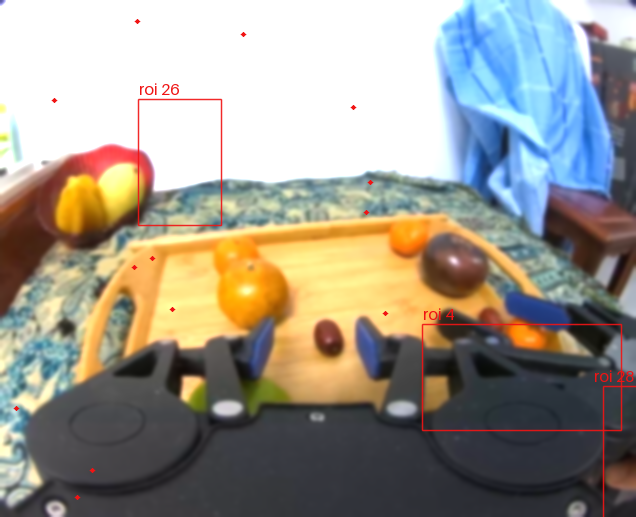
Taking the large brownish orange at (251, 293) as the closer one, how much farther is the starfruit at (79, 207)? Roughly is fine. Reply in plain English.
Just about 101mm.

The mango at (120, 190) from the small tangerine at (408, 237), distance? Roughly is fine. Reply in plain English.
Looks like 374mm.

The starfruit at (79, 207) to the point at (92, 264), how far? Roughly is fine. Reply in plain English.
The distance is about 80mm.

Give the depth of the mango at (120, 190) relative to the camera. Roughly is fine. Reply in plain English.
Depth: 340mm.

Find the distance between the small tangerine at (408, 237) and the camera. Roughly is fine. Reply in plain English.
Approximately 288mm.

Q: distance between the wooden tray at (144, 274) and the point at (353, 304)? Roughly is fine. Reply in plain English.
191mm

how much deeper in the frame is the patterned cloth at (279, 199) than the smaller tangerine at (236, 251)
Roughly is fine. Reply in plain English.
The patterned cloth at (279, 199) is farther by 210mm.

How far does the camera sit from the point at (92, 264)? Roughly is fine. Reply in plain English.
Approximately 293mm.

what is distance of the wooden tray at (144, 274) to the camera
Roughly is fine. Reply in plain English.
It's 239mm away.

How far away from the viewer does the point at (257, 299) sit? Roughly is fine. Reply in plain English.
193mm from the camera.

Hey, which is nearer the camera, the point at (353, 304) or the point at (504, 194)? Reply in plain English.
That would be the point at (353, 304).

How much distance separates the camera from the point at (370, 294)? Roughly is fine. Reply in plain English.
It's 251mm away.

